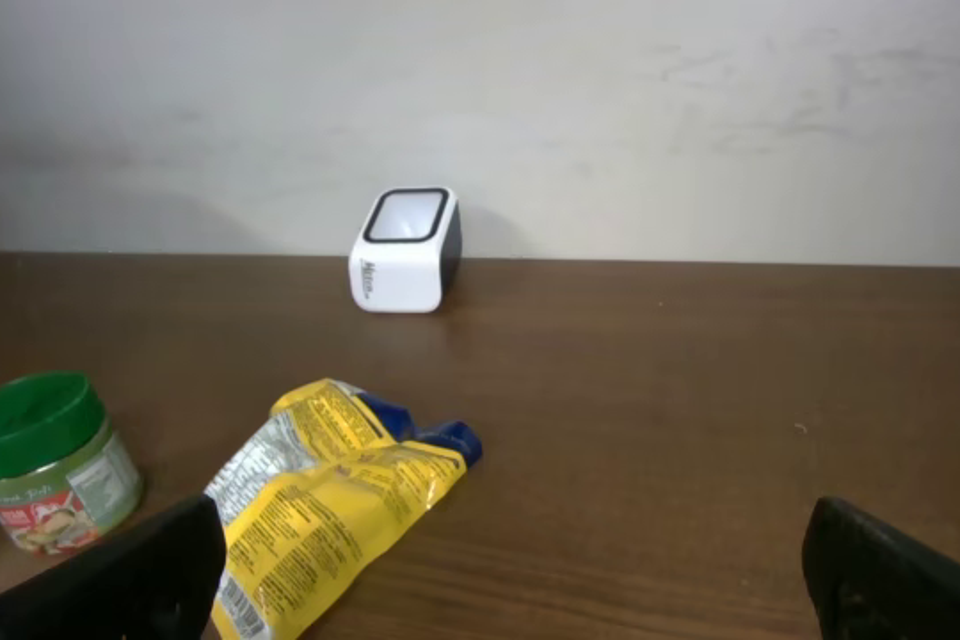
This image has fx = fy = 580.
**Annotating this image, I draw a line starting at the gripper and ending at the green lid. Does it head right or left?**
left

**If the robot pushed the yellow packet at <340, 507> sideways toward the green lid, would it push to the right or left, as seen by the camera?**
left

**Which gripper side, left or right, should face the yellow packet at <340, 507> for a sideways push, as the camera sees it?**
left

